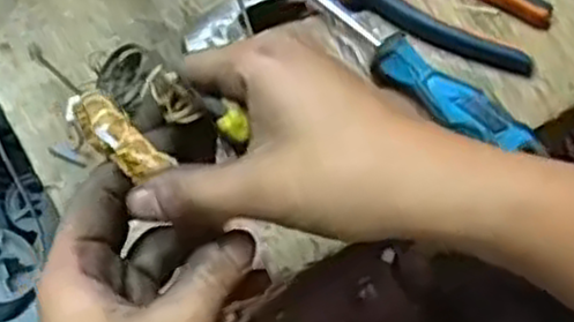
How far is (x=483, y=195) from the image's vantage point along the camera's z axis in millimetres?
291

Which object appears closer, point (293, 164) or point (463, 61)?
point (293, 164)

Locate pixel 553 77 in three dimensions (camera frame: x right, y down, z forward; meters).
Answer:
(0.157, -0.049, 0.513)

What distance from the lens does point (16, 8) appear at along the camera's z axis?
0.517 m

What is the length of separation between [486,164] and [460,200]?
1.6 centimetres

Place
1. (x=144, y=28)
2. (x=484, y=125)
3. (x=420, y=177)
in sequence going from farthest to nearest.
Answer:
(x=144, y=28) > (x=484, y=125) > (x=420, y=177)

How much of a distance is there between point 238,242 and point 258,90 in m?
0.060

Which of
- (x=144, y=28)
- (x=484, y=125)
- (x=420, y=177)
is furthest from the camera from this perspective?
(x=144, y=28)

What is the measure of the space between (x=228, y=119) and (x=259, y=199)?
3.4cm

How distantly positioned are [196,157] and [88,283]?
0.073 m

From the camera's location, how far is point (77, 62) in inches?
20.03

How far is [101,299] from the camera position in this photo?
307 mm

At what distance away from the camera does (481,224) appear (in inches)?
11.58

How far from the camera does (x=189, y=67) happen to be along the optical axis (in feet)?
1.057

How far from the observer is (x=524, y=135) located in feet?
1.539

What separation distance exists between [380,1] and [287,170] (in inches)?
9.56

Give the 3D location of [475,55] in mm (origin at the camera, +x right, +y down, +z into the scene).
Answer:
(110, -62, 508)

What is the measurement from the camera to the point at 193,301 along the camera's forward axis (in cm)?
30.4

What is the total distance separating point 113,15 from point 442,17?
20.1 centimetres

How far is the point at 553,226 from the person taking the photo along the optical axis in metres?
0.291

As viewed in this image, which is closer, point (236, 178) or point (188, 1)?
point (236, 178)

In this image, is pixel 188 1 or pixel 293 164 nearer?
pixel 293 164

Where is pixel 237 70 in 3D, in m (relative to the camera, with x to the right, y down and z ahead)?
(-0.018, -0.033, 0.312)
